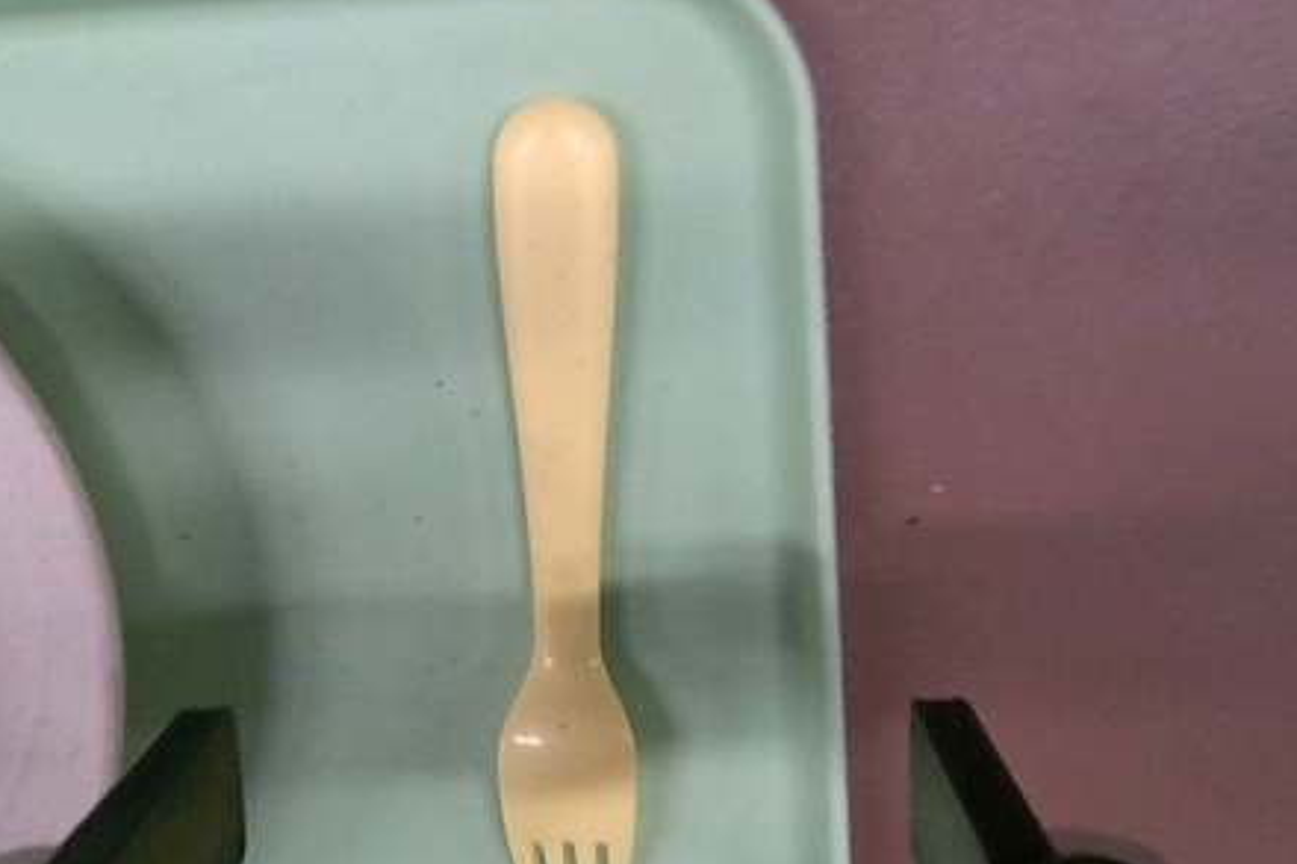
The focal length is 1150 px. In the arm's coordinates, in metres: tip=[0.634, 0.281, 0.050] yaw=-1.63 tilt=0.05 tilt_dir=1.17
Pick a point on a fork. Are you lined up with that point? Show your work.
Fork: at (558, 514)
Spot straight below the gripper: (604, 606)
Error right in the picture ≈ -0.008 m
Error up in the picture ≈ 0.019 m
Picture right, in the arm's axes = (cos(yaw), sin(yaw)) = (cos(-1.63), sin(-1.63)) = (-0.059, -0.998)
Picture up, in the arm's axes = (-sin(yaw), cos(yaw)) = (0.998, -0.059)
Move = error right × picture right + error up × picture up = -0.008 × (-0.059, -0.998) + 0.019 × (0.998, -0.059) = (0.019, 0.007) m
Target = tip + move = (0.634, 0.281) + (0.019, 0.007) = (0.653, 0.288) m
Length of the move = √(0.019² + 0.007²) = 0.02025 m
Lined up (within 0.02 m)? 0.02025 ≥ 0.02, so no
